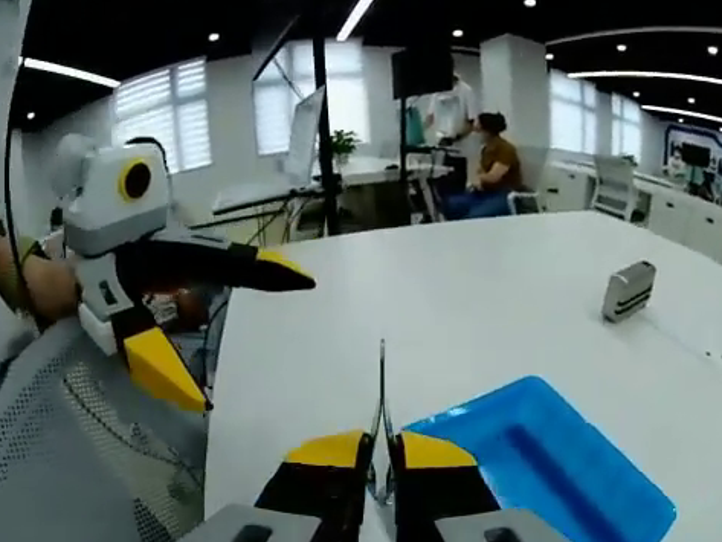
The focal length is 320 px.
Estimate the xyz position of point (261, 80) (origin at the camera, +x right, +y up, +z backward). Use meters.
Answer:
(-1.350, 2.533, -3.615)

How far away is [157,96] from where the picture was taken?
3.266 metres

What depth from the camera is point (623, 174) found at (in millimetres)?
1905

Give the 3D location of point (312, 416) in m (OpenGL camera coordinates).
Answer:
(-0.045, -0.130, -0.268)

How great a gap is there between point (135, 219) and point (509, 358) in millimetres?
364

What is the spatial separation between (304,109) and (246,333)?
0.693 m

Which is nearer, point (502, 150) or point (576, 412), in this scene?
point (576, 412)

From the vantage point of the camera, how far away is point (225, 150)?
3832mm

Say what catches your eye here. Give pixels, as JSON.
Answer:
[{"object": "tweezers", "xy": [380, 390]}]

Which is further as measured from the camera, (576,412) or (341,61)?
(341,61)

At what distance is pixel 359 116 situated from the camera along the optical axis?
12.956 feet

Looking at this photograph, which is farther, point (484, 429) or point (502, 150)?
point (502, 150)

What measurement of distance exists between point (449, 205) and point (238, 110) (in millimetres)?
3243

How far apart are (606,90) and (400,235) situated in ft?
20.832

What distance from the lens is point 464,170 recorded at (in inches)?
87.91

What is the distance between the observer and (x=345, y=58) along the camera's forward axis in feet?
11.967

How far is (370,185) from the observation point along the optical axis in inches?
106.50

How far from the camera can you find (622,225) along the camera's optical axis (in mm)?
767
